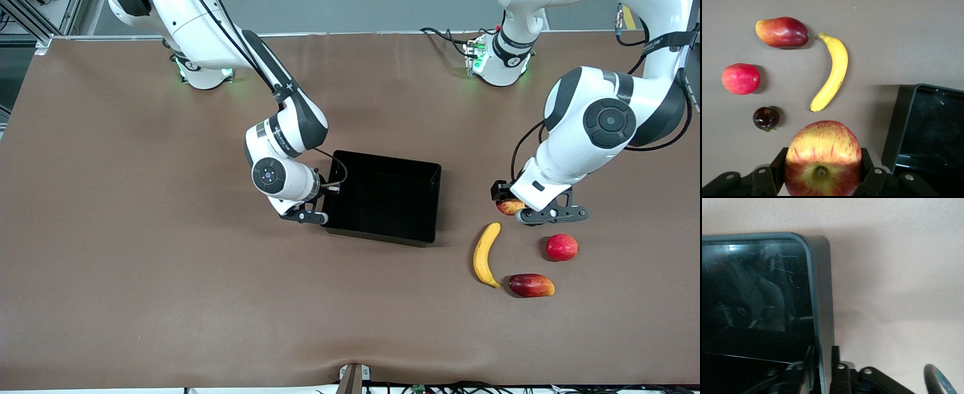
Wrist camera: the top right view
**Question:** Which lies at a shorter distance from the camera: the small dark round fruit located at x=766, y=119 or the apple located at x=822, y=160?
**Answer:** the apple

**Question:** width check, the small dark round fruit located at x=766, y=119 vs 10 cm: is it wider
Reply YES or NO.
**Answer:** NO

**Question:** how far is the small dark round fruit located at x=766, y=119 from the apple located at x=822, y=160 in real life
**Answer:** roughly 30.7 cm

